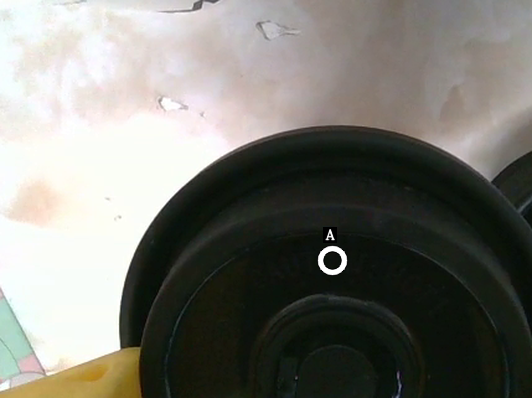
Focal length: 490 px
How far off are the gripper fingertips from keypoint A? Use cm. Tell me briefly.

2.8cm.

